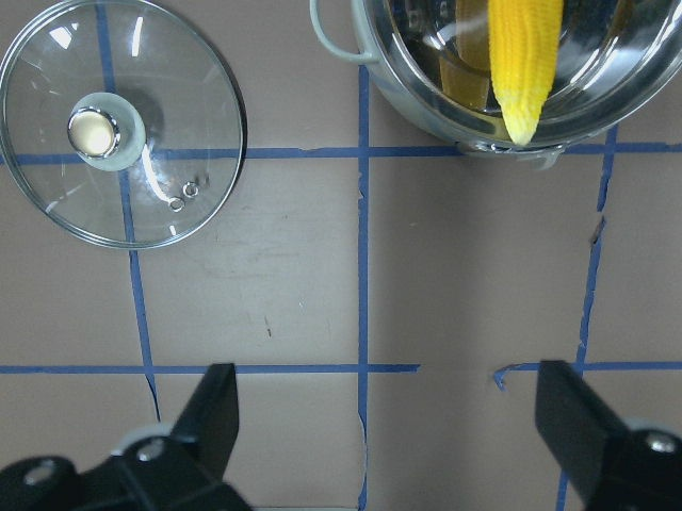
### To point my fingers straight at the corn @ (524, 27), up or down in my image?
up

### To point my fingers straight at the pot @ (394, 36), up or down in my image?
up

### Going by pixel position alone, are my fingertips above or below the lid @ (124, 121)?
below

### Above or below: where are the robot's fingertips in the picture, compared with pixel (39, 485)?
above

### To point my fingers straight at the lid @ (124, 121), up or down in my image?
up

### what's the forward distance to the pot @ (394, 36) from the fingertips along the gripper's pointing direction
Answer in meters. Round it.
0.19 m

